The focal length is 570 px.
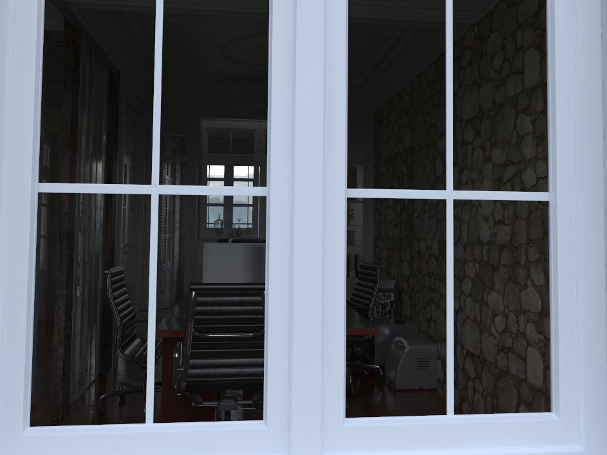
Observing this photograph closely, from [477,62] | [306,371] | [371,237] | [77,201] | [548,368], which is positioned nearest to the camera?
[306,371]

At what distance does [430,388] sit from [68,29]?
3897 mm

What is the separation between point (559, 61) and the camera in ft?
4.77

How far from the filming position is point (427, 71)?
5.02 meters

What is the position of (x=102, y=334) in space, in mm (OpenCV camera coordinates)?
(-1805, 954, 5187)

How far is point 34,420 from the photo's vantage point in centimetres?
395

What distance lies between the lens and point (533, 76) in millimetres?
3159

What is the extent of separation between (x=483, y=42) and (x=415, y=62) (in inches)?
56.8

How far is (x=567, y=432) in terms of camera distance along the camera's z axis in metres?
1.45

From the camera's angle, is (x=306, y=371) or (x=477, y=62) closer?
(x=306, y=371)

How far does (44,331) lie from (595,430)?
23.4ft

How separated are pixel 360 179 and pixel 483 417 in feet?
22.1

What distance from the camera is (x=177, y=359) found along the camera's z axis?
3093 mm

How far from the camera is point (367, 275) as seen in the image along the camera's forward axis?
16.7 feet

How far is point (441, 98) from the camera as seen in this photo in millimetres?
4644

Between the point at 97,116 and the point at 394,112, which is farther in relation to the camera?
the point at 394,112

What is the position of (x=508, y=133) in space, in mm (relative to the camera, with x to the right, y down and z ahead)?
(1257, -577, 3459)

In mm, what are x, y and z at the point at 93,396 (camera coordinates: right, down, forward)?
(-1631, 1308, 4524)

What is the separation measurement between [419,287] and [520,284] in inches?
76.9

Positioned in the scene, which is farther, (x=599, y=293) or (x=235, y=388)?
(x=235, y=388)

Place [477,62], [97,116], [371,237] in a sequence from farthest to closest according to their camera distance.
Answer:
[371,237], [97,116], [477,62]

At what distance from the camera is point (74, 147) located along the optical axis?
4.05 m

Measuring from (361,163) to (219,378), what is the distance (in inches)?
174
